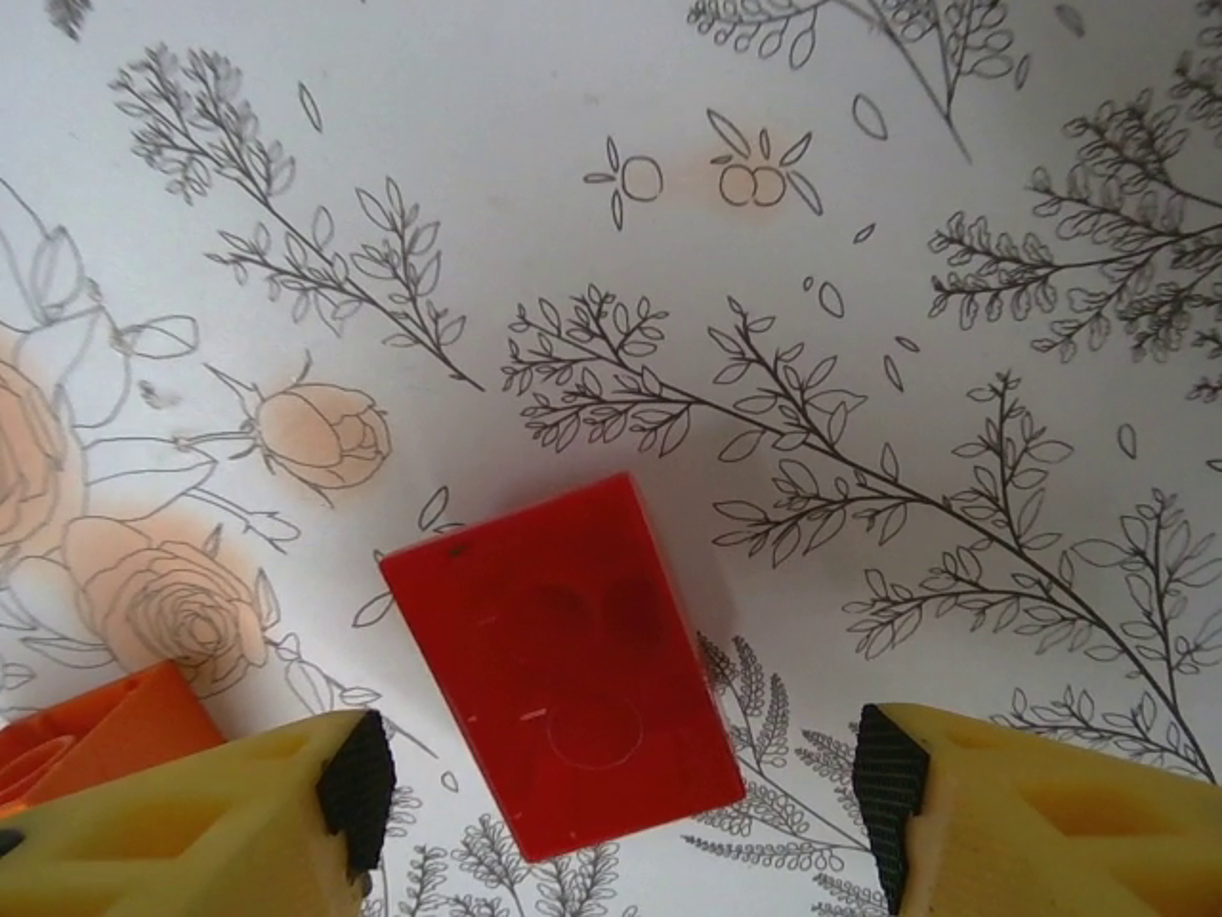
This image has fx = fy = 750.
Give me the width of the red lego at [545, 619], please.
A. 15.1cm
B. 3.1cm
C. 6.9cm
=> B
dist the orange lego at [142, 721] to the red lego at [545, 619]?
A. 6.6cm
B. 13.3cm
=> A
